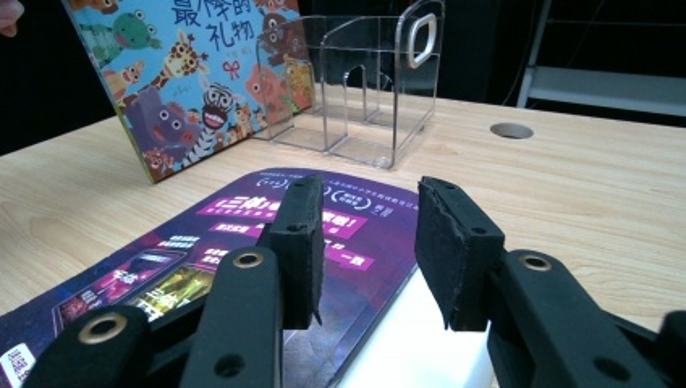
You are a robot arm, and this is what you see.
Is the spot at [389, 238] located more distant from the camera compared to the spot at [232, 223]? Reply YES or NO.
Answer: NO
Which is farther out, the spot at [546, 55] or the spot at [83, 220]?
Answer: The spot at [546, 55]
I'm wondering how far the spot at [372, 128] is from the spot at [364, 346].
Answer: About 34 centimetres
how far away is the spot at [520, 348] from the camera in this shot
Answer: About 7 centimetres
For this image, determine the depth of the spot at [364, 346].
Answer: About 15 centimetres
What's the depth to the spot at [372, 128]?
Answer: About 45 centimetres
